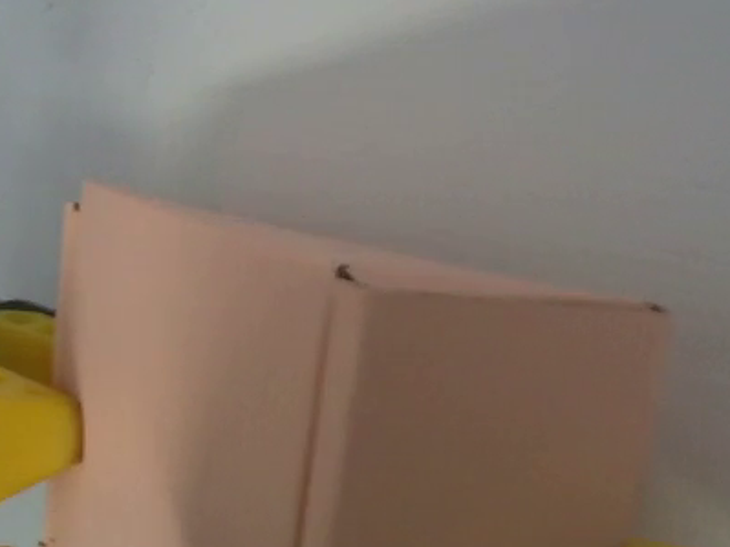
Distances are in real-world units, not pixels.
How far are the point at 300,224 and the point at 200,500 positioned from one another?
0.309 feet

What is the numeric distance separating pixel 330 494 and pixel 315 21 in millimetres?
140

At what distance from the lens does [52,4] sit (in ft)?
1.010

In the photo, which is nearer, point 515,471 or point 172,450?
point 515,471

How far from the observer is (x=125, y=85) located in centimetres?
25.4

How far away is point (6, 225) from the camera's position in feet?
1.107

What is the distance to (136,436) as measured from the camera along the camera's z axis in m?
0.128

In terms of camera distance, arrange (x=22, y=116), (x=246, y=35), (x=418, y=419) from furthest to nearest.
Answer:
1. (x=22, y=116)
2. (x=246, y=35)
3. (x=418, y=419)

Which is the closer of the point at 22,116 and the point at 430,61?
the point at 430,61

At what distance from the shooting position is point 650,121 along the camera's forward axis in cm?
12.1

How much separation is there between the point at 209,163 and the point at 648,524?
151 millimetres

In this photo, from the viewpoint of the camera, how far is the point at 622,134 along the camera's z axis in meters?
0.124

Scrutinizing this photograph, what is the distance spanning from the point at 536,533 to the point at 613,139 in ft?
0.232

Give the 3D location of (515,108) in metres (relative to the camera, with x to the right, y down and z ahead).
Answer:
(0.028, -0.031, 0.139)

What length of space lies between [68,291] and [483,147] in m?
0.113

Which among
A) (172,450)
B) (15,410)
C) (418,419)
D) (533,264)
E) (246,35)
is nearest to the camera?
(418,419)

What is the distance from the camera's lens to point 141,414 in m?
0.125

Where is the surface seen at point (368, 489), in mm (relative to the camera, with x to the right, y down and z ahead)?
(0, 22, 72)

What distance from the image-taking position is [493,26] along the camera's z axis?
0.472 ft

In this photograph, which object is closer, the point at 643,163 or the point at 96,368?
the point at 643,163

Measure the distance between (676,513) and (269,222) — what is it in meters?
0.118

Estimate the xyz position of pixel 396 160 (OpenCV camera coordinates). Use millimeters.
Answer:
(7, -25, 160)

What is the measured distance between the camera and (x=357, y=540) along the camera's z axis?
7.3 centimetres
